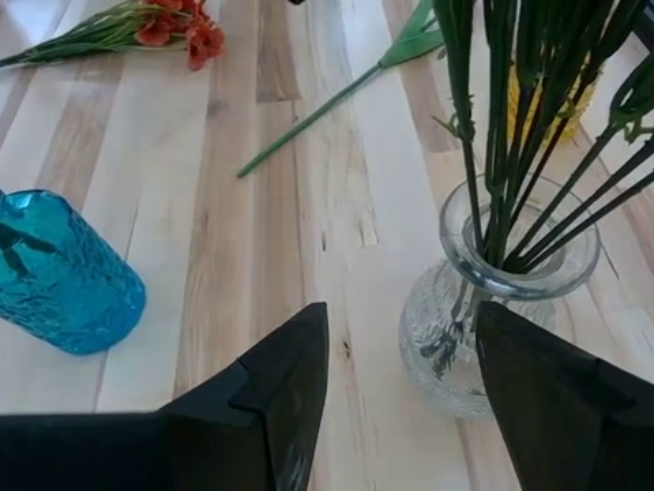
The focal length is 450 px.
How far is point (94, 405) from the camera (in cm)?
25.2
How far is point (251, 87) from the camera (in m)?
0.403
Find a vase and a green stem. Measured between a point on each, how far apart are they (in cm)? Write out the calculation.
Vase: pixel (26, 263), depth ≈ 20.6 cm
Green stem: pixel (363, 79), depth ≈ 39.9 cm
Offset in the image plane ≈ 22.4 cm
Depth offset = 39.9 - 20.6 = 19.3 cm
Total distance = √(offset in the image plane² + depth offset²) = √(22.4² + 19.3²) = 29.6 cm
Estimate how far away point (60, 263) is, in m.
0.217
